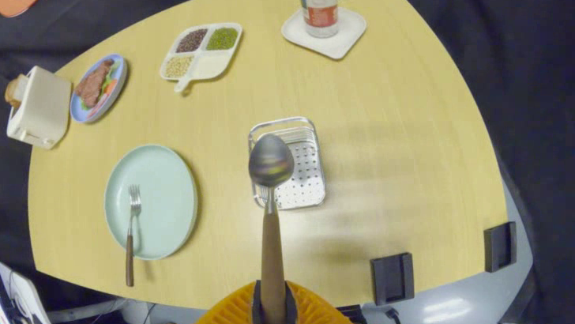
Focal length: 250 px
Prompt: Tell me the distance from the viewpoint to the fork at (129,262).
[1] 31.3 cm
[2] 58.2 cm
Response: [1] 31.3 cm

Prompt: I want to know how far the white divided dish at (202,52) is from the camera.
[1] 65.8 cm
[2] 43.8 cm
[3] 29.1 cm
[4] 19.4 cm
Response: [2] 43.8 cm

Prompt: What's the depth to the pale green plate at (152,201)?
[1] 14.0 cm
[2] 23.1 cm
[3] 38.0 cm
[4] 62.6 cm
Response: [3] 38.0 cm

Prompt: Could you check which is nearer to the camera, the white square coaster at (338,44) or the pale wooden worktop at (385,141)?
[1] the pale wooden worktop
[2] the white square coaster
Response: [1] the pale wooden worktop

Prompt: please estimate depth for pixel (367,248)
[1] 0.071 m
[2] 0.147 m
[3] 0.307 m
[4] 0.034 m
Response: [3] 0.307 m

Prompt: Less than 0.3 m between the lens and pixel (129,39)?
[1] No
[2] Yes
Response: [1] No

